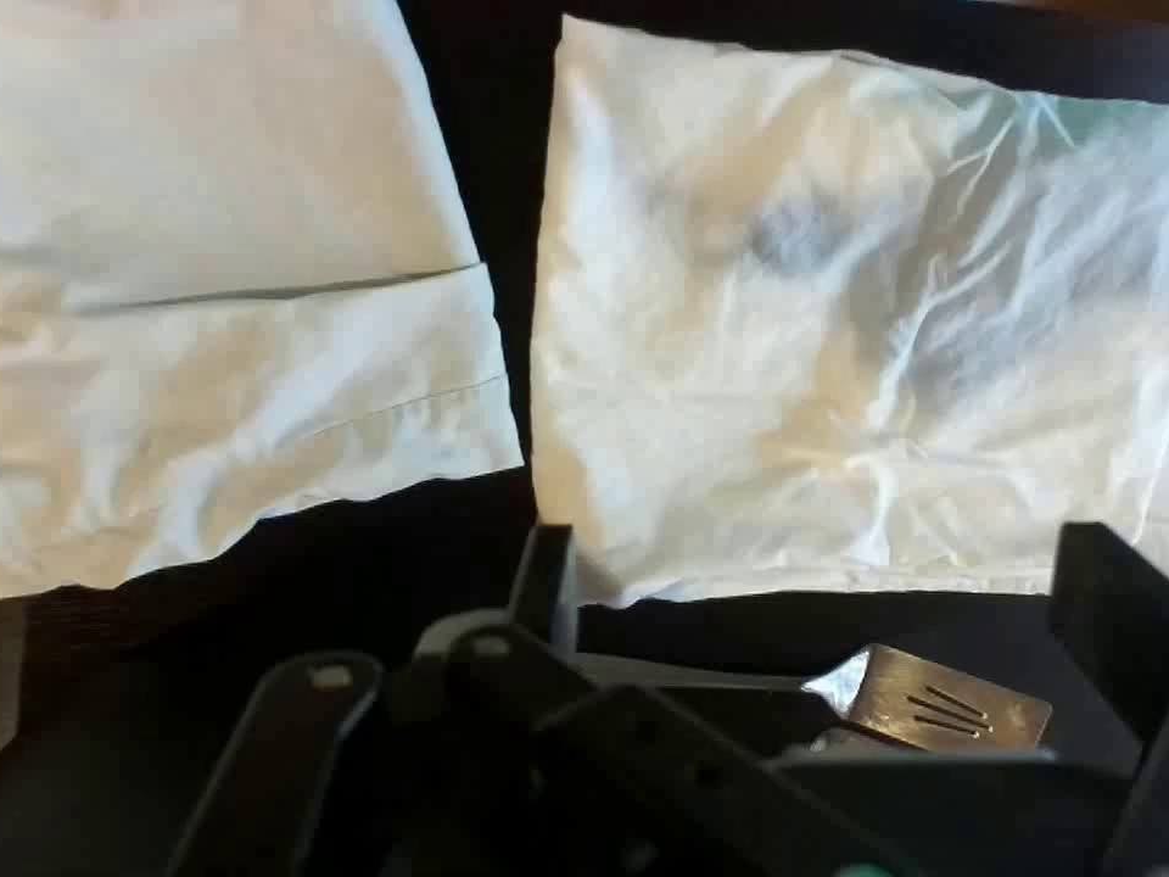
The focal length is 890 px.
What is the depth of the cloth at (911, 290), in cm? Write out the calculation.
Actual size ≈ 24.3 cm
Edge pixels: (873, 588), (939, 71)
Size in the image = √((939 - 873)² + (588 - 71)²) = 521 px
Depth = focal length × actual size / size in the image = 890 × 24.3 / 521 = 41.5 cm
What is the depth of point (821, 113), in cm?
35.9
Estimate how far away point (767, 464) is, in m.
0.423
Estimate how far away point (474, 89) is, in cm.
34.9
